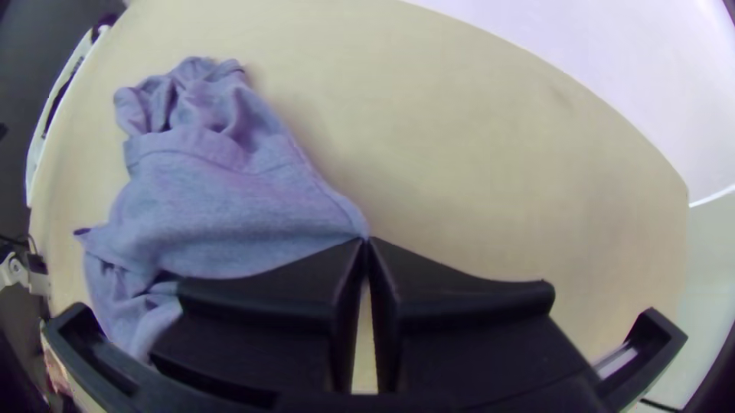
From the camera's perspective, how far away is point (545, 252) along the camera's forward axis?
0.164 meters

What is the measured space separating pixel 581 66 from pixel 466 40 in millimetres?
227

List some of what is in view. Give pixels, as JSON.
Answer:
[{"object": "t-shirt", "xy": [207, 198]}]

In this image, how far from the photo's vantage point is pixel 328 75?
0.215 meters

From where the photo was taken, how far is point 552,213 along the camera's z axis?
172 millimetres

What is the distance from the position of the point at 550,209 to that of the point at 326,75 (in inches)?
8.61

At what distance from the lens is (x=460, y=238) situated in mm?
172

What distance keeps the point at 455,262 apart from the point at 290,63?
0.218 metres

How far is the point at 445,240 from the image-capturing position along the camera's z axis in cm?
17.2

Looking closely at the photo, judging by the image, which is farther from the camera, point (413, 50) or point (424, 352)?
point (413, 50)

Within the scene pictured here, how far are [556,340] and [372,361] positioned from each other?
0.158m

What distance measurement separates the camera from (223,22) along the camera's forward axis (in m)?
0.253

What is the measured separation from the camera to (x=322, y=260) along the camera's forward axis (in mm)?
72

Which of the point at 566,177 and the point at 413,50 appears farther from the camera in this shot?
the point at 413,50

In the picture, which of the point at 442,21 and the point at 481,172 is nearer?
the point at 481,172

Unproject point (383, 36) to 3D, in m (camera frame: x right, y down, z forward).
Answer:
(0.015, -0.133, 0.226)

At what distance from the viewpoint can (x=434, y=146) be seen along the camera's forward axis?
0.630ft

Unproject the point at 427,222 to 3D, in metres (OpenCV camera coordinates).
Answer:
(0.041, 0.032, 0.177)
